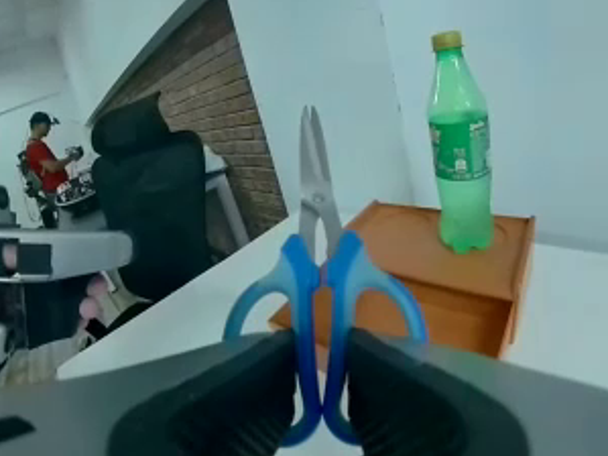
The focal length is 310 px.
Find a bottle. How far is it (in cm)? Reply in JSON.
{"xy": [456, 110], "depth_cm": 27.2}
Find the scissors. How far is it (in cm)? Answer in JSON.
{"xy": [344, 271], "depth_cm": 11.3}
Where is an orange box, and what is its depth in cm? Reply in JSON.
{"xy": [470, 296], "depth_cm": 28.5}
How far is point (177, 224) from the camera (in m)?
0.908
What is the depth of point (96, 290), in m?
0.176
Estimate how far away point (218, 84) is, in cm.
116.1
